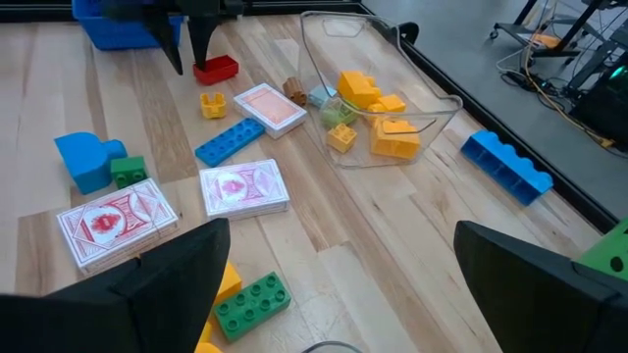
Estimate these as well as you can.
- how far apart point (432, 313) and point (119, 37)
A. 0.20 metres
B. 0.59 metres
C. 0.35 metres
- B
- How far is point (276, 290) from where the picture was taken?
A. 0.55 metres
B. 1.01 metres
C. 0.30 metres
- C
- Estimate, in the real 3D scene, the distance from point (528, 202) to point (441, 37).
A. 3.04 metres
B. 5.11 metres
- A
- Estimate the distance between the camera and point (528, 202).
A. 0.46 metres
B. 0.68 metres
C. 1.49 metres
D. 1.01 metres
- A
- From where this photo was taken, how far away is point (119, 37)?
A. 0.82 metres
B. 0.50 metres
- B
- What's the z-distance of point (436, 32) from the camera?
A. 3.07 metres
B. 1.54 metres
C. 0.77 metres
D. 0.38 metres
- A
- Camera distance of point (441, 37)?
A. 5.76 metres
B. 20.89 metres
C. 3.02 metres
D. 10.97 metres
- C
